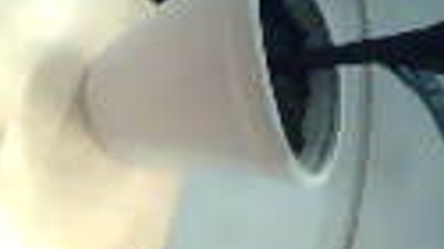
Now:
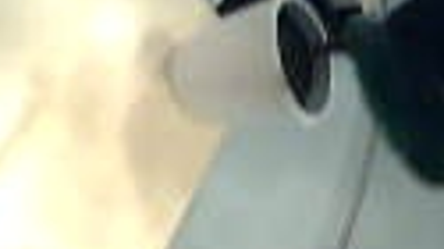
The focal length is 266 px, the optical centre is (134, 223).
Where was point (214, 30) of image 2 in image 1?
[142, 36]
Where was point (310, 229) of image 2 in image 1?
[308, 234]
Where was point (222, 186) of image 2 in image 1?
[198, 189]
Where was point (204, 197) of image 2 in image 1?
[180, 204]
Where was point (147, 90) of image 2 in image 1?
[60, 152]
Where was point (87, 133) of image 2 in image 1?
out of view
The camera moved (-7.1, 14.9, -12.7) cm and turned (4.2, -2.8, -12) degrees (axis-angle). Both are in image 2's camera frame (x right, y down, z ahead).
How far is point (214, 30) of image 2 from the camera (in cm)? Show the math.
In image 1: (142, 36)
Lens distortion: too large to triangulate
Depth by eye: about 32.5 cm
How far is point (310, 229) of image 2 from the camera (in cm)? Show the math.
In image 1: (308, 234)
Lens distortion: too large to triangulate
Depth by eye: about 70.9 cm
